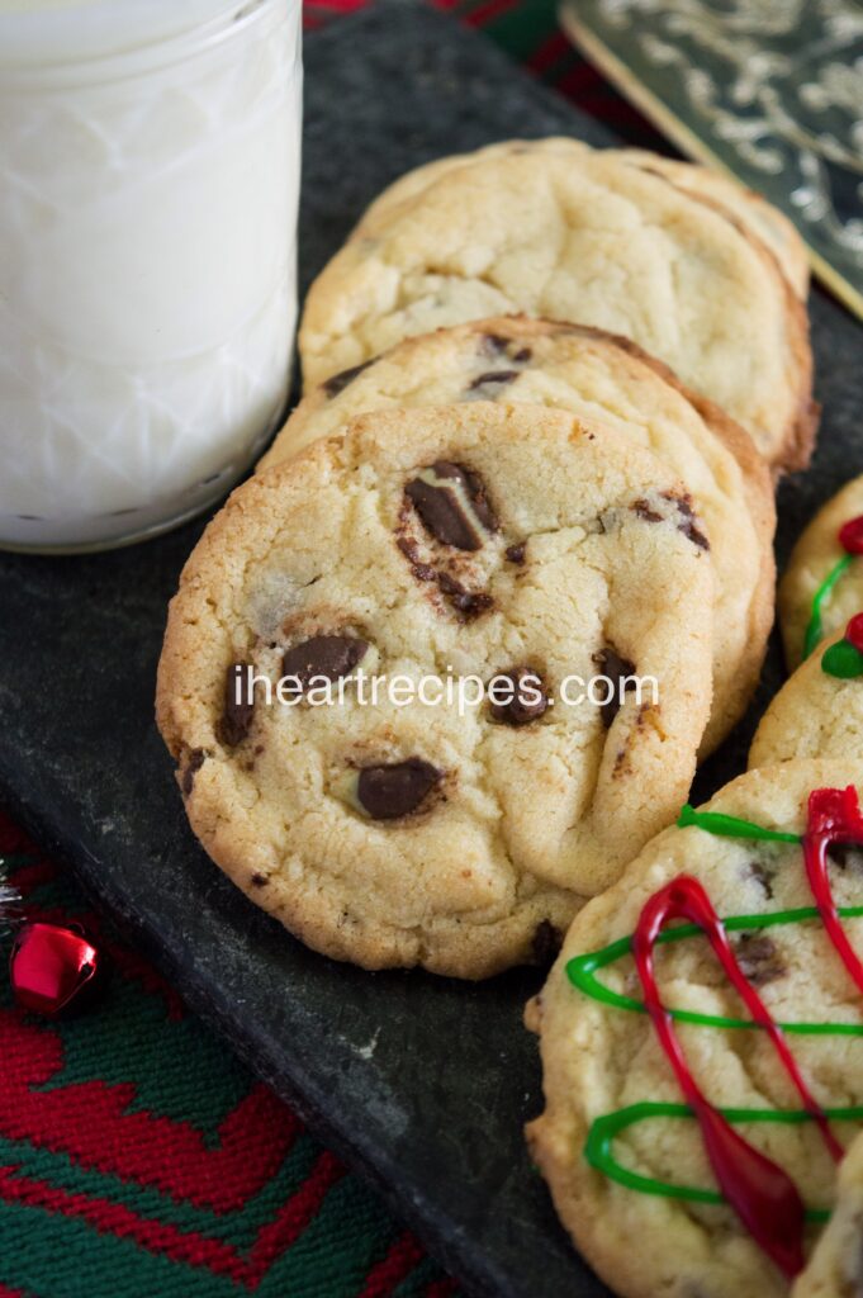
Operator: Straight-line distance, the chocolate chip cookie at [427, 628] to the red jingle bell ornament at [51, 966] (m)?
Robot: about 0.065 metres
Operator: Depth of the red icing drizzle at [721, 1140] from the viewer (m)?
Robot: about 0.257 metres
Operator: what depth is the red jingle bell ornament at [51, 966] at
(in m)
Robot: about 0.295 metres
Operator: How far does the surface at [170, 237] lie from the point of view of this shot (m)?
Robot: about 0.287 metres
